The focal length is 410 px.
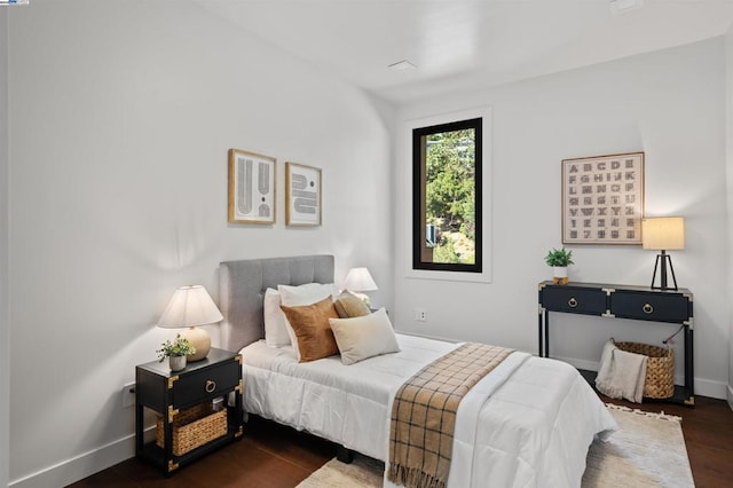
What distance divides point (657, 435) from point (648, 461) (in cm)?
40

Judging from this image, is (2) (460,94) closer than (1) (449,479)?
No

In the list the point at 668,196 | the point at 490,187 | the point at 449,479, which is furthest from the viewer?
the point at 490,187

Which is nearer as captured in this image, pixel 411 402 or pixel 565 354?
pixel 411 402

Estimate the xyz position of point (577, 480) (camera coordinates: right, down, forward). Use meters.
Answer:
(0.97, 1.08, 1.86)

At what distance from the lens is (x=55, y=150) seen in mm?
2037

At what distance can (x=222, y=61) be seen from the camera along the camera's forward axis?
2861 mm

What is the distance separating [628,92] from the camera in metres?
3.58

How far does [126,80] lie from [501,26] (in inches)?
100

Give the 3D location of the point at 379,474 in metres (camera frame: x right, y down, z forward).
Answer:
(0.07, 1.23, 2.17)

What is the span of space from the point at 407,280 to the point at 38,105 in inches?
145

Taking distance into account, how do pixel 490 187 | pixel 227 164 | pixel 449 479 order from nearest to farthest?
pixel 449 479
pixel 227 164
pixel 490 187

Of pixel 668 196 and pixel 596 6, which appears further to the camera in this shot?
pixel 668 196

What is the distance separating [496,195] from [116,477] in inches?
150

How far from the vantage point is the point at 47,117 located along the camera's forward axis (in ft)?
6.59

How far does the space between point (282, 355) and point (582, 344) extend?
2.81m

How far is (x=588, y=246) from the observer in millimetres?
3760

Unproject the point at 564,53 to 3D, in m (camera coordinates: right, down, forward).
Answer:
(1.68, -1.62, 3.45)

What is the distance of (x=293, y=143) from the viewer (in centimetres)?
344

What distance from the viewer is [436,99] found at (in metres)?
4.55

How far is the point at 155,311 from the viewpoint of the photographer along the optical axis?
2.46 m

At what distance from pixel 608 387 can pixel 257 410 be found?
8.91 ft

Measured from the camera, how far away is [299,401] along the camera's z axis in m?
2.41
